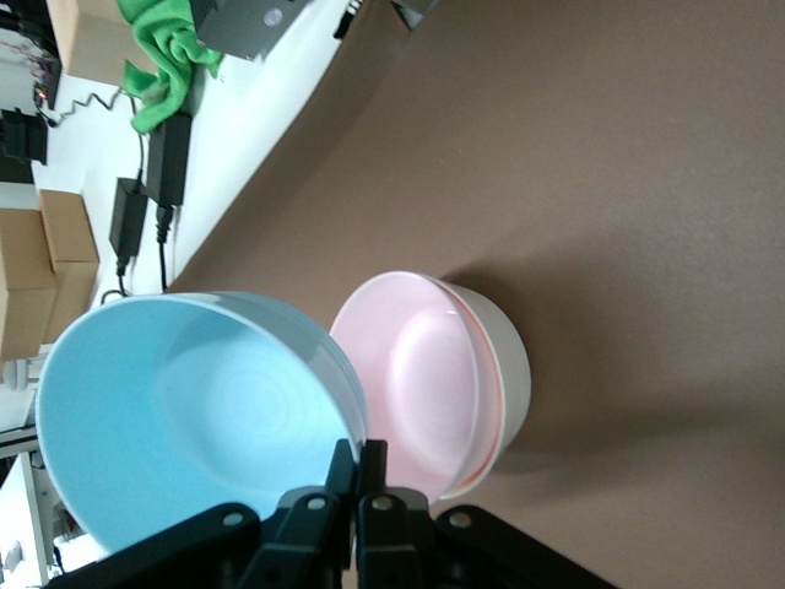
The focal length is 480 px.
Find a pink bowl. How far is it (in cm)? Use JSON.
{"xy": [423, 388], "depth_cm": 28.5}
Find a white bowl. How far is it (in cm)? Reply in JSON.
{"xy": [509, 369], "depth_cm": 22.7}
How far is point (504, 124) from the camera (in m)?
0.26
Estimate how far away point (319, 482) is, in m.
0.19
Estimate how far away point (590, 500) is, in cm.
23.1
